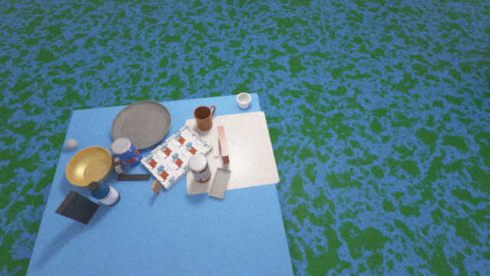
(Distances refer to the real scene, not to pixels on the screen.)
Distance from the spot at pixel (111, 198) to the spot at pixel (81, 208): 8.7 cm
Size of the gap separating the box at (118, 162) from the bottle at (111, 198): 6.7 cm
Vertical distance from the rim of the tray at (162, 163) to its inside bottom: 1.8 cm
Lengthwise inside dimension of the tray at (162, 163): 22.0 cm
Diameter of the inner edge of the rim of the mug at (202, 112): 6.7 cm
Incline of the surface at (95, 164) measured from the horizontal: 1 degree
